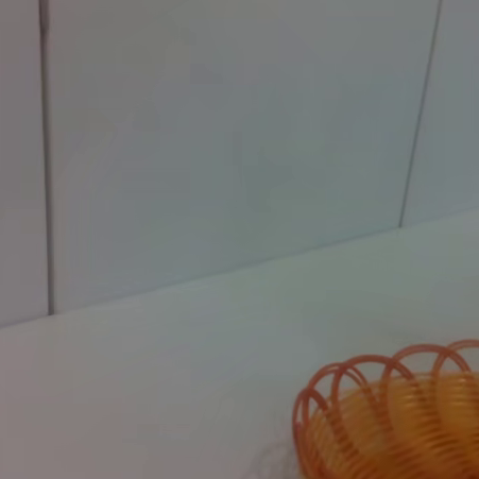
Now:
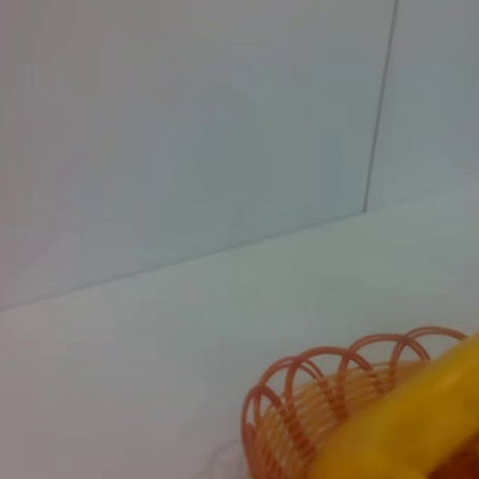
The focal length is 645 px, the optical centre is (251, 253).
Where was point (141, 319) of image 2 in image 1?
[189, 325]
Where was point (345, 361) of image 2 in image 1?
[388, 370]
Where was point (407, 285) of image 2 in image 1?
[444, 300]
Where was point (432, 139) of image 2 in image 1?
[470, 158]
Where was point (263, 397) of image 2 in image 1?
[311, 400]
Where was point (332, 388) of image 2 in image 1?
[376, 395]
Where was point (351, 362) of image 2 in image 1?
[394, 371]
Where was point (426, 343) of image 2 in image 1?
[467, 356]
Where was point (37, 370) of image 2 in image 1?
[94, 369]
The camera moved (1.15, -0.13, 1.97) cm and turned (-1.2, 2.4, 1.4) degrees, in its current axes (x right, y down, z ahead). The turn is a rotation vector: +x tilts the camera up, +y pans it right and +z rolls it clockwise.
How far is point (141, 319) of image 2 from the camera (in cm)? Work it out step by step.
Same point in image 1: (189, 325)
Lens distortion: small
With the camera's turn undone = (189, 325) rotated by (1.2, -2.4, -1.4) degrees = (163, 313)
Parallax in x = 163 - 141 = 22 px
Pixels from centre = 163 - 251 = -88 px
Depth = (focal length * move right - pixels from centre * move ahead) / parallax = (645 * 1.15 - (-88) * 1.97) / 22 = (741.75 - (-173.36)) / 22 = 915.11 / 22 = 41.6 cm
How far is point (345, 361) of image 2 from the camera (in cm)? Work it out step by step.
Same point in image 1: (388, 370)
Lens distortion: small
With the camera's turn undone = (388, 370) rotated by (1.2, -2.4, -1.4) degrees = (362, 352)
Parallax in x = 362 - 345 = 17 px
Pixels from centre = 362 - 251 = 111 px
Depth = (focal length * move right - pixels from centre * move ahead) / parallax = (645 * 1.15 - 111 * 1.97) / 17 = (741.75 - 218.67) / 17 = 523.08 / 17 = 30.8 cm
